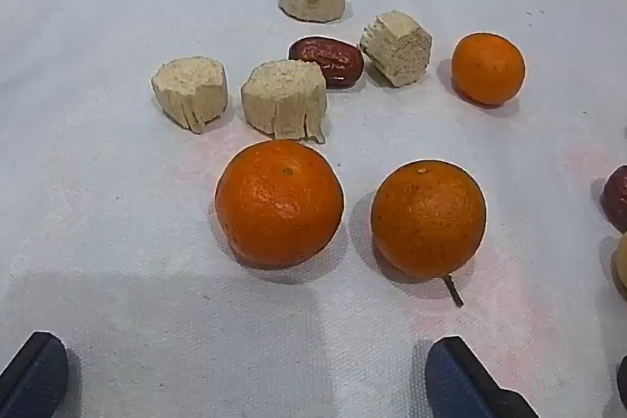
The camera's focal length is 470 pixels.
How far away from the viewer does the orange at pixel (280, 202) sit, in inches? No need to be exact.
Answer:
The camera is separated from the orange at pixel (280, 202) by 4 inches.
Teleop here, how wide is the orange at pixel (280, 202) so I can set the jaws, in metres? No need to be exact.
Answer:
A grasp on the orange at pixel (280, 202) requires a jaw opening of about 0.03 metres.
